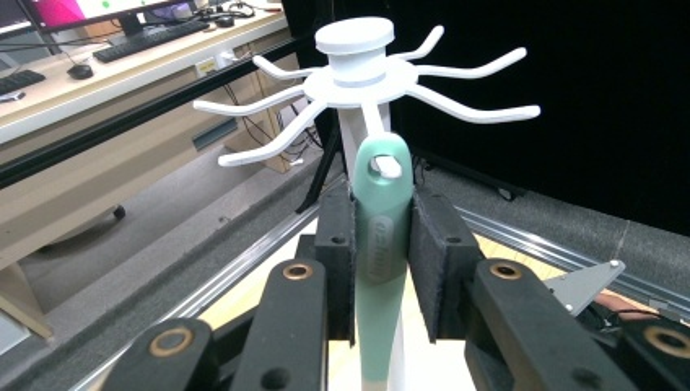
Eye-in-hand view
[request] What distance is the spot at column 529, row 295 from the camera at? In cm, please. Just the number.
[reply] 6.4
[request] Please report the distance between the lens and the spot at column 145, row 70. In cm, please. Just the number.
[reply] 119.6
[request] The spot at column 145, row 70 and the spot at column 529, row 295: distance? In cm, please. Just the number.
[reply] 141.0
